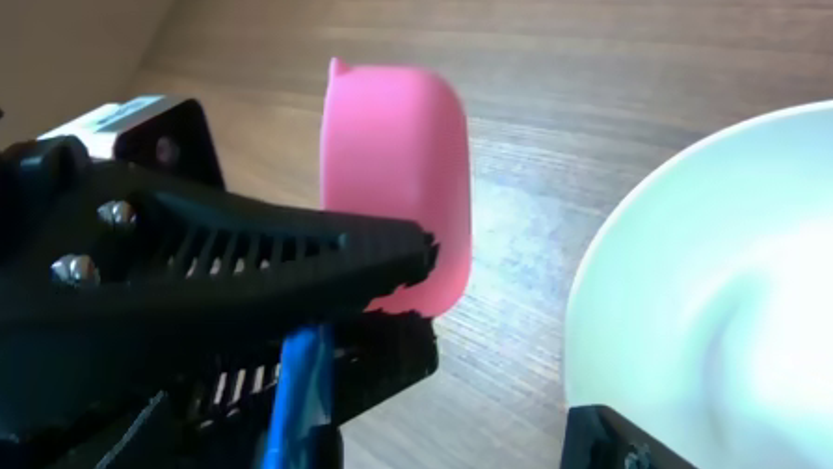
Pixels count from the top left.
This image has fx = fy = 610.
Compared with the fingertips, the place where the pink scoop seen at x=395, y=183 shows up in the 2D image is higher.
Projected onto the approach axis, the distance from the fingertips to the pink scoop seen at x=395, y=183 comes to 5 centimeters.
